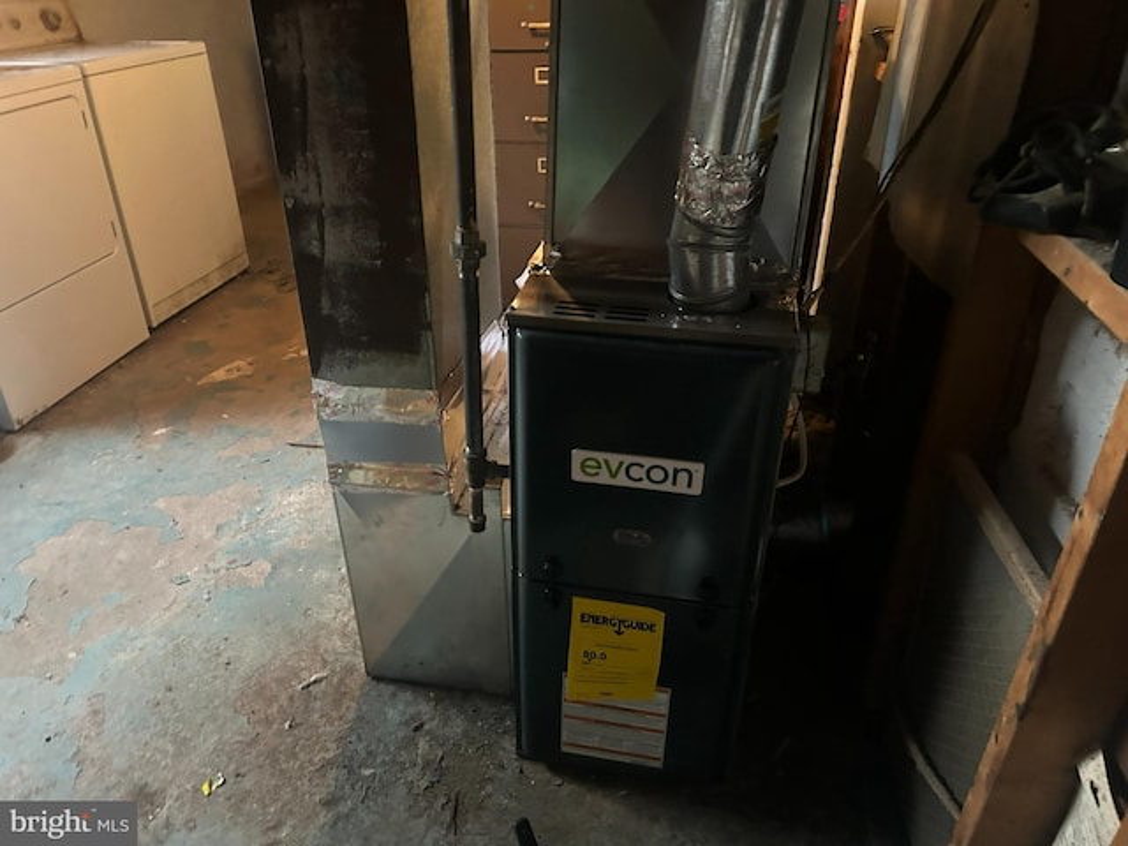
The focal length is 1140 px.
Operator: How far is the spot at pixel (945,22) away from the white label on furnace @ (637,473)? Use m.
Robot: 0.79 metres
Operator: Figure out whether the wooden plank @ (1000,531) or the dark drawer @ (520,96) is nearer the camera.
Robot: The wooden plank
Operator: Guess how far the spot at pixel (559,101) is from the lens. Use m.
Robot: 1.68 metres
Operator: Quick one: depth of the energy guide label @ (614,651)? Use m.
Robot: 1.85 metres
Operator: Between the spot at pixel (147,247) and the white label on furnace @ (637,473), which is further from where the shot was taken?
Robot: The spot at pixel (147,247)
Operator: Need the closer of the spot at pixel (265,432) and the spot at pixel (945,22) to the camera.
Robot: The spot at pixel (945,22)
Operator: Please determine how far apart the dark drawer @ (520,96) and the energy guide label @ (614,651) are. Use m.
Robot: 2.08 metres
